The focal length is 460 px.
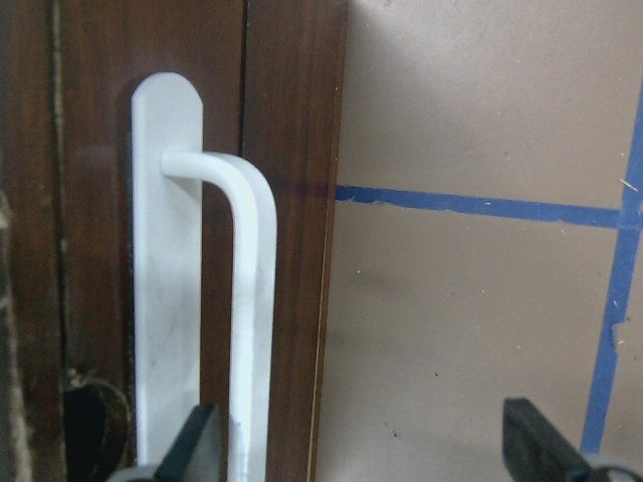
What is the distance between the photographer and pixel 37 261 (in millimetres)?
105

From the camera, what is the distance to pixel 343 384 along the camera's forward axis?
1.009 ft

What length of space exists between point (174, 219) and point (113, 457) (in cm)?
7.2

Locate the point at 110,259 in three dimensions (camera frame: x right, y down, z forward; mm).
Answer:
(-58, 6, 125)

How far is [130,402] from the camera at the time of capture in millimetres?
139

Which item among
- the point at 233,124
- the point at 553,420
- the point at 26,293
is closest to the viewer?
the point at 26,293

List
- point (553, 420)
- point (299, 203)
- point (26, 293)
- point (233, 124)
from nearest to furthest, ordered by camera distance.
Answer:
point (26, 293) < point (233, 124) < point (299, 203) < point (553, 420)

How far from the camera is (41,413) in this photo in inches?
4.35

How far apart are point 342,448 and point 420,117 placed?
22.2 centimetres

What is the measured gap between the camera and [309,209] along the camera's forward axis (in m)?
0.253

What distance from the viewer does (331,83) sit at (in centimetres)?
25.9

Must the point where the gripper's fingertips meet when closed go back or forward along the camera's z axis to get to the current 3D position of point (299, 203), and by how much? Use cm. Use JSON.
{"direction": "forward", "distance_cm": 7.9}

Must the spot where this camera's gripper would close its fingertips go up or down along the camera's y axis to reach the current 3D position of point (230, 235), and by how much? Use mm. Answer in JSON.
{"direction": "up", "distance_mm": 61}

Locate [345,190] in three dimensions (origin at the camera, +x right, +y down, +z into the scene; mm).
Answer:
(11, -30, 287)

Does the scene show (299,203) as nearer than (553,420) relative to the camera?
Yes

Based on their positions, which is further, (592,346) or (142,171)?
(592,346)

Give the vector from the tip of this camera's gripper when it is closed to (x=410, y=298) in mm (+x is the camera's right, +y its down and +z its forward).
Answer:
(40, -23, 123)

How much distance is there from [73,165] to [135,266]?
0.112 feet

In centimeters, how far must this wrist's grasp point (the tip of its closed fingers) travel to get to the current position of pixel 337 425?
16.8

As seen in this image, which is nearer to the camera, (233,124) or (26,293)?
(26,293)

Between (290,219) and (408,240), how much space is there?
8.3 centimetres

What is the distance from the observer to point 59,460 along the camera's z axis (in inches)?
4.60

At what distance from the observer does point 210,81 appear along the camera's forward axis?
0.512 ft

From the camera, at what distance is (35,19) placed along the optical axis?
0.319 feet

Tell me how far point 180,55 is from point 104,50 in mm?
29

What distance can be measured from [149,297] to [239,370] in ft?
0.110

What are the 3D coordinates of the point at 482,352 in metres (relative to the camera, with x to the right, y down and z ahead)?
(0.091, 0.067, 0.272)
